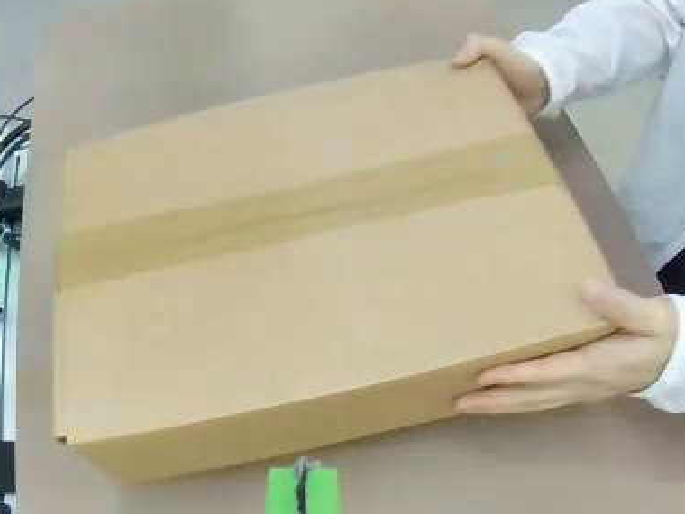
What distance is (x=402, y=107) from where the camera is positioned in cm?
51.3

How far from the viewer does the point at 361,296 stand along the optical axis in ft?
1.391

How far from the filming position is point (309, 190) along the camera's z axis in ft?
1.564

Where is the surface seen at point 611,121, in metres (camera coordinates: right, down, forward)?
(0.737, -0.376, 1.664)

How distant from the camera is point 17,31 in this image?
2119 mm

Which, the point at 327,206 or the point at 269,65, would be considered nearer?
the point at 327,206

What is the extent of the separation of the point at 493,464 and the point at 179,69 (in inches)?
21.45

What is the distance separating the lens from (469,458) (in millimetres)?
465

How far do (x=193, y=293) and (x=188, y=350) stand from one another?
4.3 centimetres

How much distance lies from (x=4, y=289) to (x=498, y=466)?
0.624 m

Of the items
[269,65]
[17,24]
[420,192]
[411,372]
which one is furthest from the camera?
[17,24]

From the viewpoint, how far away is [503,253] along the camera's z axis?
0.430 m

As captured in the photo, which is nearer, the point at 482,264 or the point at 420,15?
the point at 482,264

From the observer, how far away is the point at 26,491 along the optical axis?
18.87 inches

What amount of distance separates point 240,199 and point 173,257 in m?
0.066

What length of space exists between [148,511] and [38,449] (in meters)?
0.119

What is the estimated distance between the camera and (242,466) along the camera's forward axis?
0.478 metres

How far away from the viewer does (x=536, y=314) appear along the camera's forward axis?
401 millimetres

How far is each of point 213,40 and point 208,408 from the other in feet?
1.651

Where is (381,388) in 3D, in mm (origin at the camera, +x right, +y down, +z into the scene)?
(25, 80, 397)

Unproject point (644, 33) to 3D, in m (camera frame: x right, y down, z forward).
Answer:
(0.275, -0.204, 0.526)

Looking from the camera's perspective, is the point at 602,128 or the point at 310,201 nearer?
the point at 310,201

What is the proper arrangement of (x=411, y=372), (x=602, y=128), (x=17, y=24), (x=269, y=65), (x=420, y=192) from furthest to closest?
(x=17, y=24) > (x=602, y=128) > (x=269, y=65) > (x=420, y=192) > (x=411, y=372)
